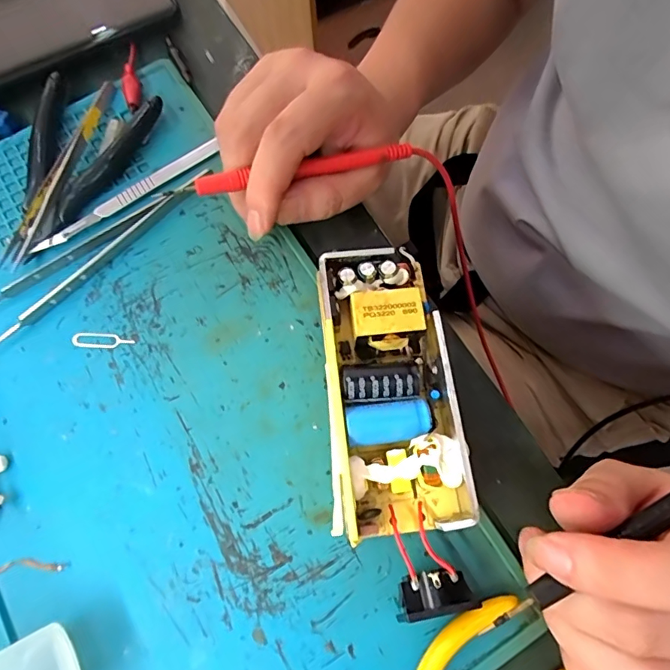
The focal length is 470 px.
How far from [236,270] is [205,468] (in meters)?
0.10

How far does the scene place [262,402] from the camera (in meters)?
0.24

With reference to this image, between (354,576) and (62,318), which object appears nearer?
(354,576)

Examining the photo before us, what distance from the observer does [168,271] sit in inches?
10.18

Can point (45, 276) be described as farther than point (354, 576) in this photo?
Yes

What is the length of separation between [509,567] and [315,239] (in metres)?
0.19

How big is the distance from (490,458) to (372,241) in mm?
130

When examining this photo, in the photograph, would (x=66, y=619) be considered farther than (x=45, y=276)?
No

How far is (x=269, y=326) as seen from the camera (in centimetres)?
24.7

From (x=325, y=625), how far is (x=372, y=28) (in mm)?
1191

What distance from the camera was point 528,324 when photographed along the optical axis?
1.420 feet

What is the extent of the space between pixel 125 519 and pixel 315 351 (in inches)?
4.81

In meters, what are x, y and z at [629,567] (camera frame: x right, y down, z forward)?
(0.085, 0.067, 0.135)

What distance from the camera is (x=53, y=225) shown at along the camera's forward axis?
0.856ft

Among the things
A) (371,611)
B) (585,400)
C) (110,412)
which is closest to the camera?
(371,611)

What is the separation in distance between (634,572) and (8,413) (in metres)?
0.28

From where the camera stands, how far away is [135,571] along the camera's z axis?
216 millimetres

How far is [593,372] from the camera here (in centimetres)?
41.5

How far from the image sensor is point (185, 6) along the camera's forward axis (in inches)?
12.21

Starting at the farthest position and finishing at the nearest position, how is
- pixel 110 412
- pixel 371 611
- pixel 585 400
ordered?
pixel 585 400 → pixel 110 412 → pixel 371 611

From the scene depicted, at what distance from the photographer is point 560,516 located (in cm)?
15.5

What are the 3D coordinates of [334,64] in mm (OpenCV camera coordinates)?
(0, -126, 218)

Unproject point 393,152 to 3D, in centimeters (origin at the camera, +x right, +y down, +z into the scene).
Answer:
(3.1, -9.5, 24.2)
